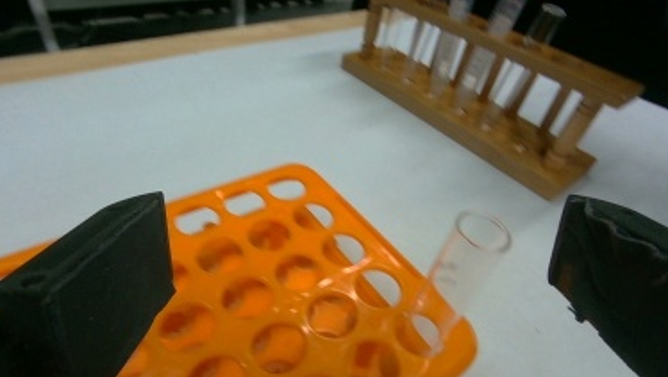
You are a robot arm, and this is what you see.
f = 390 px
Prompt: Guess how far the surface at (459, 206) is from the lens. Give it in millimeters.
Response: 270 mm.

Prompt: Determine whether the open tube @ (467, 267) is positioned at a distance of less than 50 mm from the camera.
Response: No.

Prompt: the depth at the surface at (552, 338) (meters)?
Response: Approximately 0.201 m.

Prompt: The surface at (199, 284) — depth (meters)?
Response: About 0.141 m from the camera.

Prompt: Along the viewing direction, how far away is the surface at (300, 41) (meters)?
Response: 0.449 m.

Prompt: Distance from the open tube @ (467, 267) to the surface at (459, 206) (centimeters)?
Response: approx 17.4 cm

